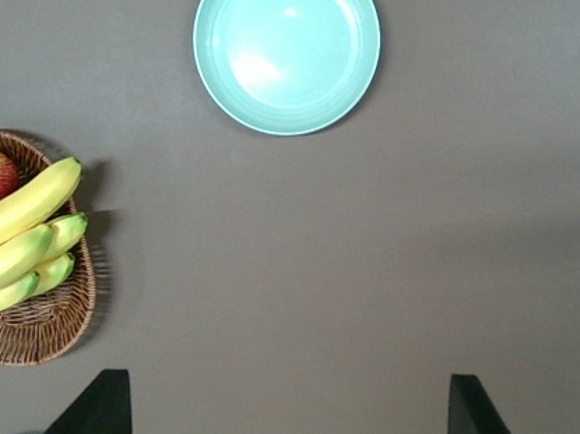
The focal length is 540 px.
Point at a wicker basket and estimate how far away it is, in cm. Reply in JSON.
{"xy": [13, 342], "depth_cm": 64.1}
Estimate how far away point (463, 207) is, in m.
0.619
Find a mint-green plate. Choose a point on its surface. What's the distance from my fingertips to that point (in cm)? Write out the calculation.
Where the fingertips would meet: pixel (290, 405), depth: about 16.4 cm
Mint-green plate: pixel (287, 38), depth: about 59.0 cm
Ahead = object depth - fingertip depth = 59.0 - 16.4 = 42.6 cm
Right of the fingertips: about -3.0 cm
Down from the fingertips: about -24.0 cm
Total distance = sqrt(ahead^2 + right^2 + down^2) = sqrt(42.6^2 + (-3.0)^2 + (-24.0)^2) = 49.0 cm
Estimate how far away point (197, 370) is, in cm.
66.1
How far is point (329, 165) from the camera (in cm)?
61.6
